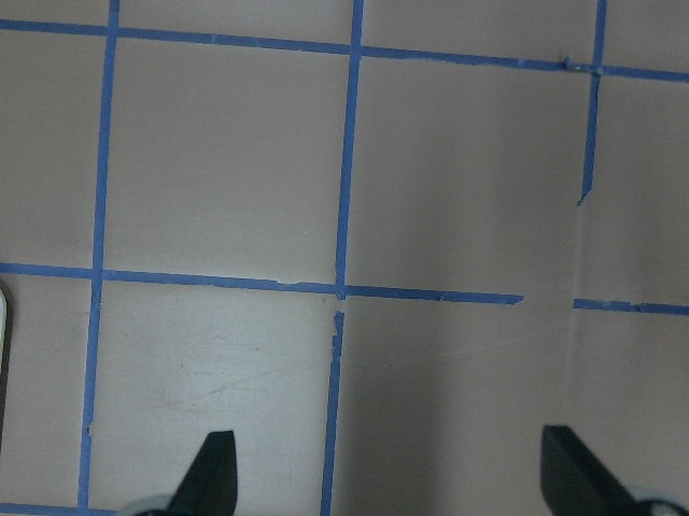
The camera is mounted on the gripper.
Q1. Estimate how far from the lens the surface at (416,171) is. (Unit: mm)
A1. roughly 502 mm

Q2. what depth is the surface at (496,450) at
(Unit: mm)
A2. roughly 507 mm

Q3. Are the camera and the surface at (338,374) more than 900 mm apart?
A3. no

Q4. Check whether the distance from the camera to the surface at (490,114) exceeds 300 mm.
A4. yes

Q5. Estimate depth: the surface at (109,403). (Unit: mm)
A5. roughly 495 mm

Q6. Camera-to-surface at (185,66) range (mm)?
A6. roughly 494 mm

Q7. What's the depth of the surface at (337,43) in this frame (mm)?
A7. roughly 499 mm

